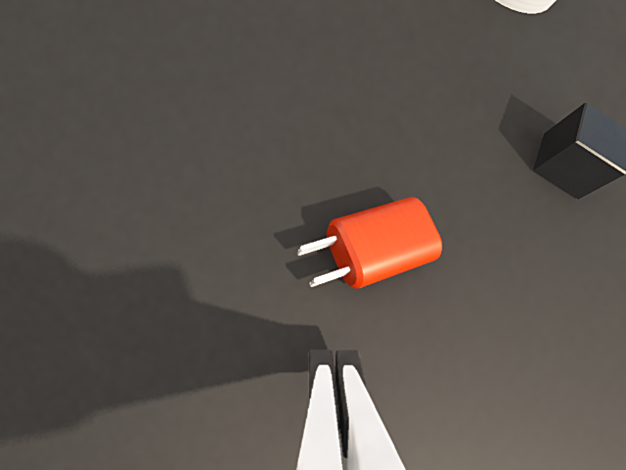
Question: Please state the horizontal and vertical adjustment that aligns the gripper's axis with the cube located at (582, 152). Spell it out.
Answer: right by twelve centimetres and up by seven centimetres

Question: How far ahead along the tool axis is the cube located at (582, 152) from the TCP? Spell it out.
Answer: seven centimetres

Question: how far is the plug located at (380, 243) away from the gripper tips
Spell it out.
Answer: five centimetres

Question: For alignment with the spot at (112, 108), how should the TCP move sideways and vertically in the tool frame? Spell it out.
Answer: left by eight centimetres and up by nine centimetres

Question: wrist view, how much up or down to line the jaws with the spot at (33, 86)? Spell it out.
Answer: up by nine centimetres

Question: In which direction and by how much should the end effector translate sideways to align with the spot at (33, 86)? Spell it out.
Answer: left by eleven centimetres

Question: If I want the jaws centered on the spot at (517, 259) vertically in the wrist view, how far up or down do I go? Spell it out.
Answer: up by two centimetres

